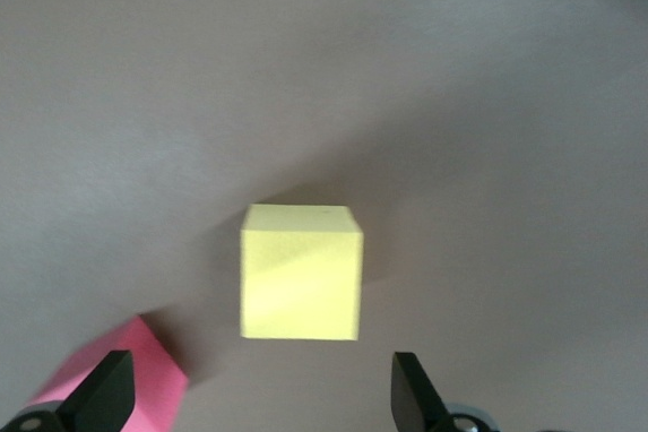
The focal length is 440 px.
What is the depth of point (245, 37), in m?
0.258
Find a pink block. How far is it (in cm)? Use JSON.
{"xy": [162, 382], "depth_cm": 28.2}
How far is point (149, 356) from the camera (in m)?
0.286
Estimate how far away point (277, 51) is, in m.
0.260
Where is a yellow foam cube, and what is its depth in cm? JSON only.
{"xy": [300, 249], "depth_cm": 22.4}
